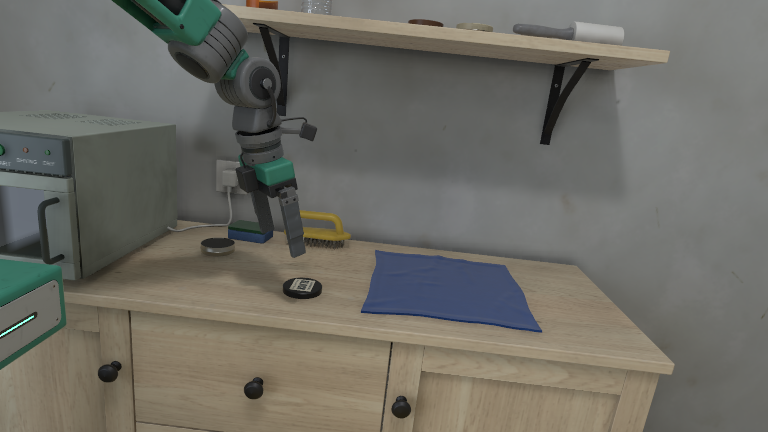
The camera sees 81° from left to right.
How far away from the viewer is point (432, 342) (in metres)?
0.754

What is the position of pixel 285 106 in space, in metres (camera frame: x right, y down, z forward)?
(-0.245, -0.273, 1.117)

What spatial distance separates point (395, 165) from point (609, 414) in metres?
0.700

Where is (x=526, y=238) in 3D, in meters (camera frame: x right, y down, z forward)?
(0.374, 0.059, 1.177)

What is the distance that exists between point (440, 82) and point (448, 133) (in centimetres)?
12.4

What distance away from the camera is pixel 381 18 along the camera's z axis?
3.467 ft

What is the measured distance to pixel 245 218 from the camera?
120.1 centimetres

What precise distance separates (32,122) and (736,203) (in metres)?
1.576

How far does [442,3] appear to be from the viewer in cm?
104.2

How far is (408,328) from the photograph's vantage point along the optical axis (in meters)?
0.765

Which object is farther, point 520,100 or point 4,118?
point 520,100

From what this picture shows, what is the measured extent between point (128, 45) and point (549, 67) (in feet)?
3.355

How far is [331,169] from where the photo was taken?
45.48 inches

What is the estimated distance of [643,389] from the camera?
77.1cm

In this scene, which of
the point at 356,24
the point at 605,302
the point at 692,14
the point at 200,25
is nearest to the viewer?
the point at 200,25

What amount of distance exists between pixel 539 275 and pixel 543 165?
0.275m

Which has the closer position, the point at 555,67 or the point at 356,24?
the point at 356,24

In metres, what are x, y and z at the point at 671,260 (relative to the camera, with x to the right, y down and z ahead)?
(0.752, 0.116, 1.173)

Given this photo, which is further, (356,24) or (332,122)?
(332,122)

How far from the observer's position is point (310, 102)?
111.4 cm

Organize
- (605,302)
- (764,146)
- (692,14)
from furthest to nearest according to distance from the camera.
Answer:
1. (764,146)
2. (692,14)
3. (605,302)

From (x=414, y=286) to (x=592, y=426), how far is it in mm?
406

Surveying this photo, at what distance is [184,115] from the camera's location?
3.734 feet
